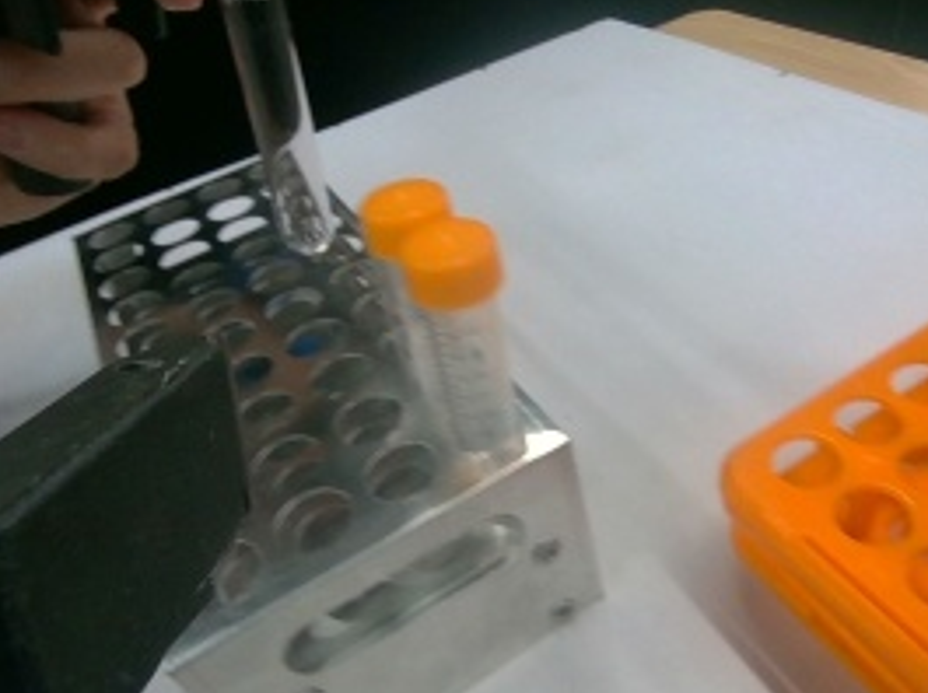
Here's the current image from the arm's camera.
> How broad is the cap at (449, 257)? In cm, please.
1.9
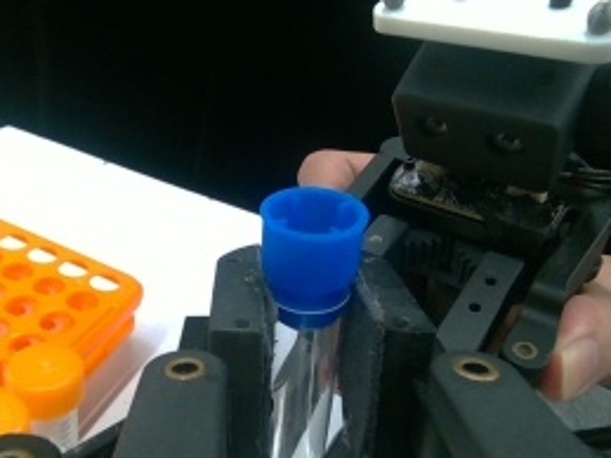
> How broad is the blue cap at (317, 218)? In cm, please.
1.7
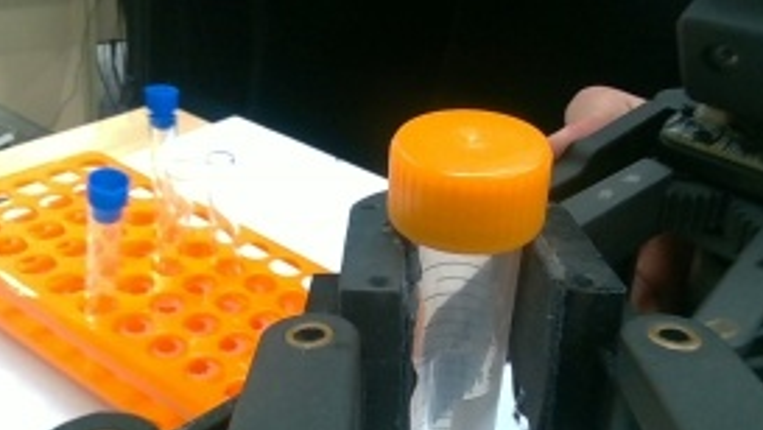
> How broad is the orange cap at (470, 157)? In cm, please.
2.2
